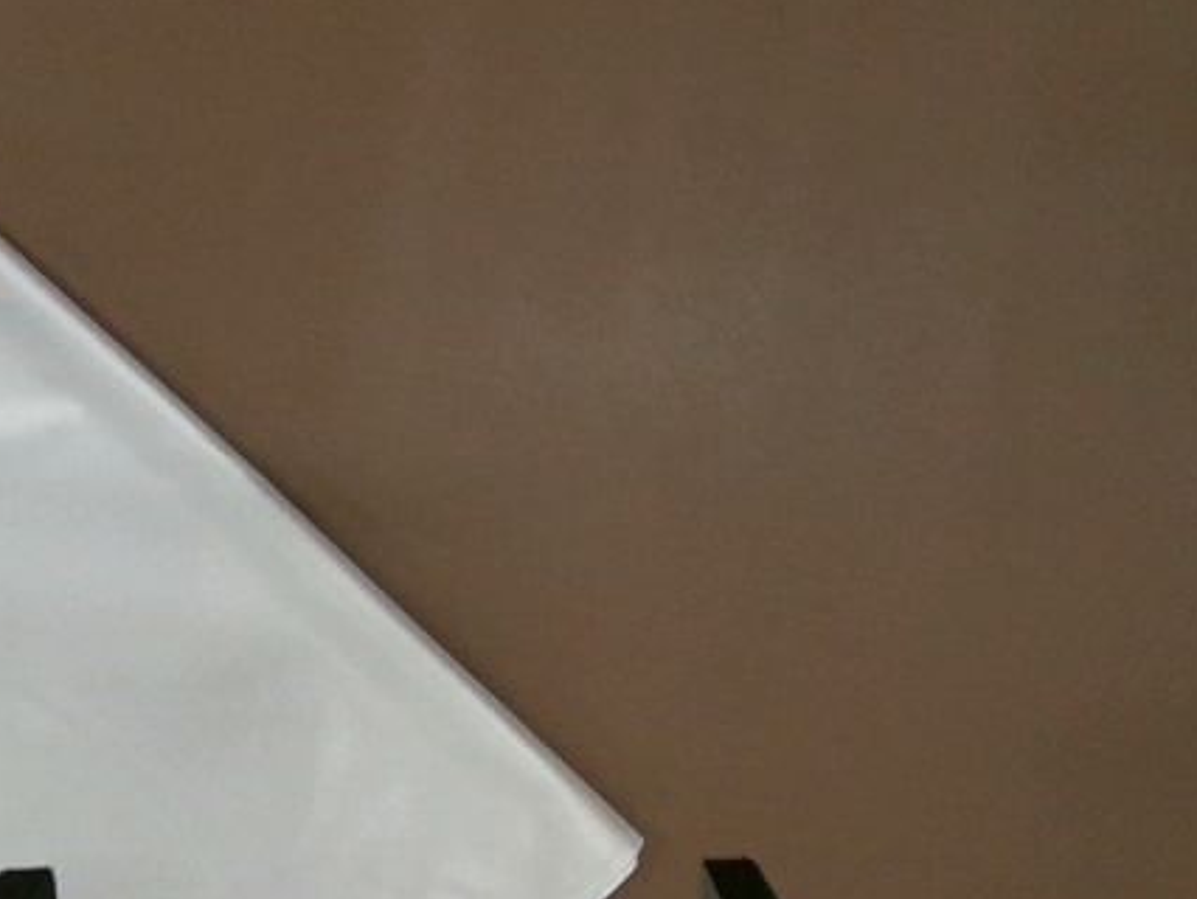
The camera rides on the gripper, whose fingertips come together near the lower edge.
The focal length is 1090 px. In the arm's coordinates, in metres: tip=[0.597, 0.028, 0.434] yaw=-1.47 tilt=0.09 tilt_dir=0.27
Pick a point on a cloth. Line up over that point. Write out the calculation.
Cloth: at (276, 830)
Where the gripper would land: (436, 597)
Offset right in the picture ≈ -0.073 m
Offset up in the picture ≈ -0.106 m
Picture right, in the arm's axes = (cos(yaw), sin(yaw)) = (cos(-1.47), sin(-1.47)) = (0.101, -0.995)
Picture up, in the arm's axes = (-sin(yaw), cos(yaw)) = (0.995, 0.101)
Move = offset right × picture right + offset up × picture up = -0.073 × (0.101, -0.995) + (-0.106) × (0.995, 0.101) = (-0.113, 0.062) m
New position = tip + move = (0.597, 0.028) + (-0.113, 0.062) = (0.484, 0.090) m
Distance to move = √((-0.113)² + 0.062²) = 0.129 m
Lined up before the move (within 0.02 m)? 0.129 ≥ 0.02, so no
